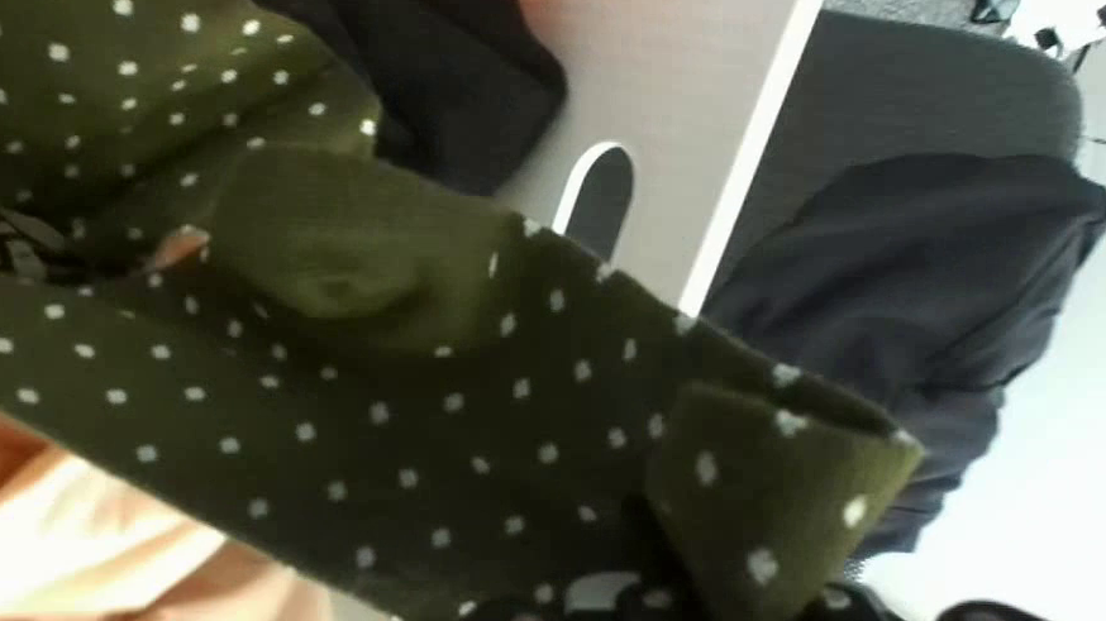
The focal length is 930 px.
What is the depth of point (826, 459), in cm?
12.2
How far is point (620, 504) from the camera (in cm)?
16.3
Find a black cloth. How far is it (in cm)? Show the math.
Pixel: (900, 294)
Endpoints: (786, 226), (1003, 390)
Size in pixels = √((1003 − 786)² + (390 − 226)²) = 272 px
Real size ≈ 10.6 cm
Distance from the camera = focal length × real size ÷ size in pixels = 930 × 10.6 ÷ 272 = 36.2 cm
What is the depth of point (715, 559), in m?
0.131
